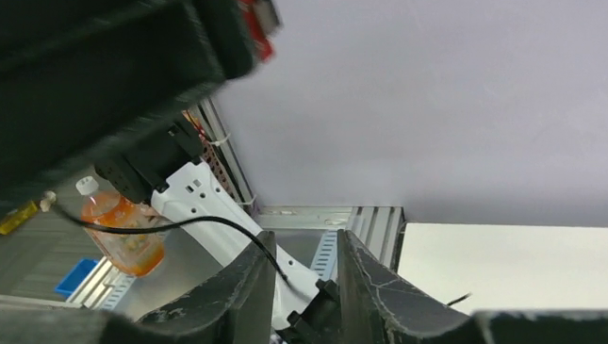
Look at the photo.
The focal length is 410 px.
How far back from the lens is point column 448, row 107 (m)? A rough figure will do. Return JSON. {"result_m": 0.58}
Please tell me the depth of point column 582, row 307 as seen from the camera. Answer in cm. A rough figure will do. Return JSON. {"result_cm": 48}
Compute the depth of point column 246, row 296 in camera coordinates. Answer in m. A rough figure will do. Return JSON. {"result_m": 0.08}
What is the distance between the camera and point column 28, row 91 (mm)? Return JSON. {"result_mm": 80}
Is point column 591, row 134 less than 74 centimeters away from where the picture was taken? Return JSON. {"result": true}
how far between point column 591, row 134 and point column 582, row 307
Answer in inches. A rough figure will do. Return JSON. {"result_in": 9}
